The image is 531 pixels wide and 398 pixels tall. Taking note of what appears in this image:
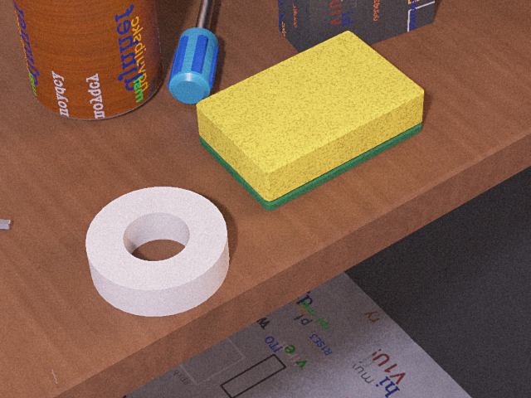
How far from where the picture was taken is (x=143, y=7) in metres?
0.680

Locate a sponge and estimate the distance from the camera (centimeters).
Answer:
(309, 118), 66.3 centimeters

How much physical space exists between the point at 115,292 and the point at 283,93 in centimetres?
14.3

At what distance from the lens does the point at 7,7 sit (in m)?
0.788

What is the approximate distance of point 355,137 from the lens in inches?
26.13

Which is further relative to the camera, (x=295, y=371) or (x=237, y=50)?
(x=295, y=371)

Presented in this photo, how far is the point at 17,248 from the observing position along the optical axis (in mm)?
648

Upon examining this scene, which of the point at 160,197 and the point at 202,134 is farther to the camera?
the point at 202,134

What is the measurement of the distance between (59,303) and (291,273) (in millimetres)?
113

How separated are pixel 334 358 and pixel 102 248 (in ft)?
3.257

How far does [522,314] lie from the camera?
53.45 inches

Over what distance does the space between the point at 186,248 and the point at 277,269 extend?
1.85 inches

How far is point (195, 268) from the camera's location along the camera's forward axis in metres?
0.609

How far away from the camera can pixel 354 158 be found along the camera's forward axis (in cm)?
67.6

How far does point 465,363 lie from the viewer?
1511 millimetres

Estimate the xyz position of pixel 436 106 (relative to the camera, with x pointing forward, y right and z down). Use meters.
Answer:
(0.711, 0.093, -0.050)

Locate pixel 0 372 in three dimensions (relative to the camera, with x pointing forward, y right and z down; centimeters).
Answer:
(59.4, -12.0, 7.9)

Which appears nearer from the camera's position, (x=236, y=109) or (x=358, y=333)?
(x=236, y=109)
